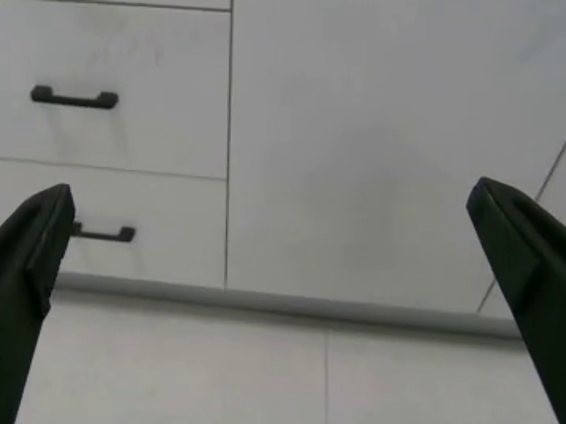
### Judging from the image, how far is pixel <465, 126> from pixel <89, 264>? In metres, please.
About 0.557m.

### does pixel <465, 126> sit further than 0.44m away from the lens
Yes.

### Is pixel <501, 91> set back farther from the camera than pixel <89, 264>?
No.

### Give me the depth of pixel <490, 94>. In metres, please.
About 0.593m.

